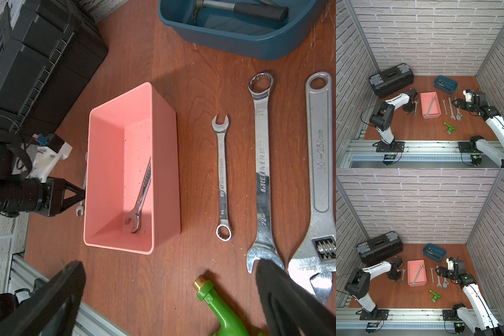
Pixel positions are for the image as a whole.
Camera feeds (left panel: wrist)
Need depth of the pink storage box near 164,162 from the camera. I need it in centimetres. No need to be exact.
29
aim check on the pink storage box near 164,162, tolerance 2 centimeters
Answer yes or no.
no
